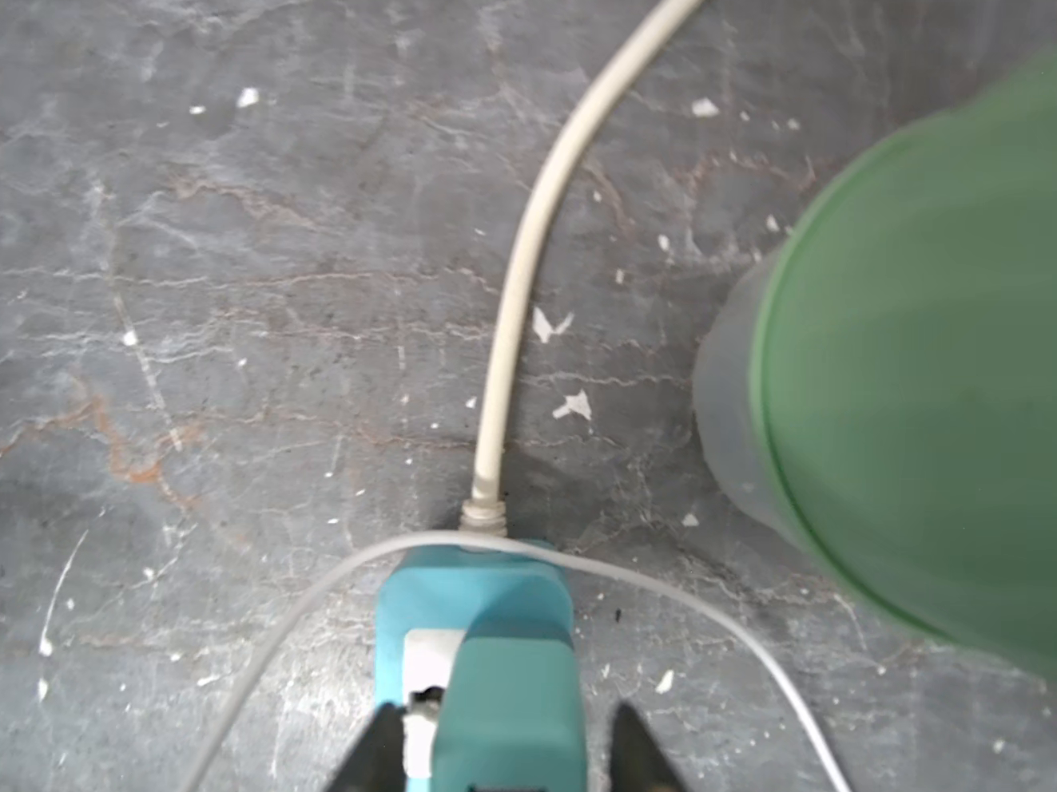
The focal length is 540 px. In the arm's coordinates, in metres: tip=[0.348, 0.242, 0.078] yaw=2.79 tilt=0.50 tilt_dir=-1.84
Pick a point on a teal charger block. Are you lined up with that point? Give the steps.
Teal charger block: pixel (508, 771)
Spot straight below the gripper: (516, 727)
Error right in the picture: about 0.000 m
Error up in the picture: about 0.001 m
Picture right, in the arm's axes = (cos(yaw), sin(yaw)) = (cos(2.79), sin(2.79)) = (-0.939, 0.344)
Picture up, in the arm's axes = (-sin(yaw), cos(yaw)) = (-0.344, -0.939)
Move = error right * picture right + error up * picture up = 0.000 * (-0.939, 0.344) + 0.001 * (-0.344, -0.939) = (0.000, -0.001) m
New position = tip + move = (0.348, 0.242) + (0.000, -0.001) = (0.348, 0.241) m
Length of the move = sqrt(0.000^2 + (-0.001)^2) = 0.001 m
Lined up (within 0.02 m)? 0.001 < 0.02, so yes
